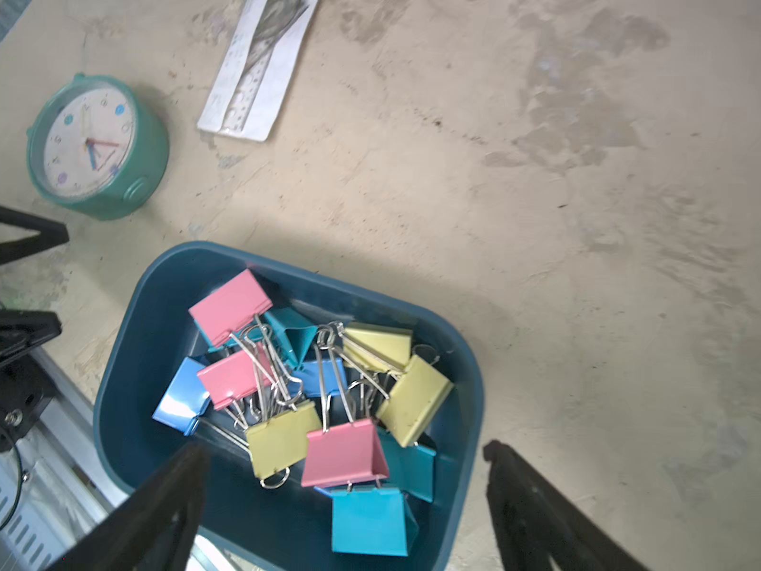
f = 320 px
- For the next grasp on the yellow clip at x=423, y=387, shift left or shift right? Tell me briefly.
- Right, no doubt.
- How far away is the pink binder clip at x=346, y=458 from the hand's fingertips? Answer in inches. Tell me briefly.
- Estimated at 4.7 inches.
- In gripper-forward terms, how far away is the yellow clip at x=423, y=387 from the tips? Answer in inches. Answer in a sentence.
- The yellow clip at x=423, y=387 is 4.2 inches ahead.
